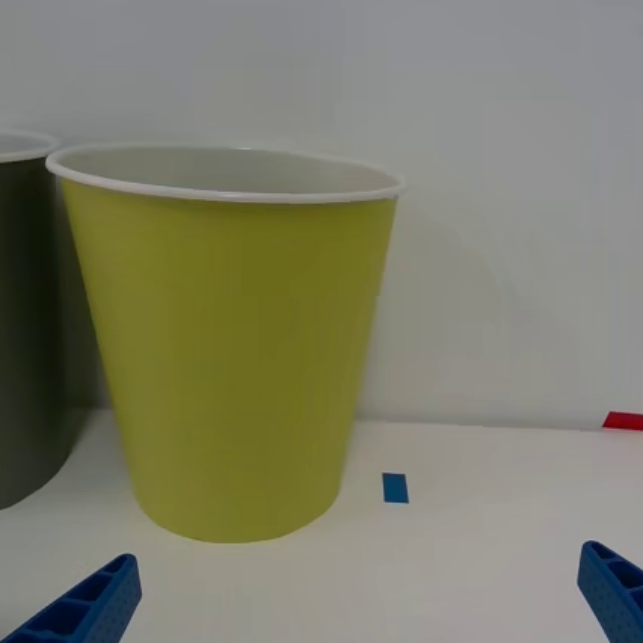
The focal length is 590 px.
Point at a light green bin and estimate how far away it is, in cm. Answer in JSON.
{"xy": [234, 346], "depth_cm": 31.2}
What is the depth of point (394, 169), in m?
0.450
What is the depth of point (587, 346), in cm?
53.5
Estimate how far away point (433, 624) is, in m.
0.349
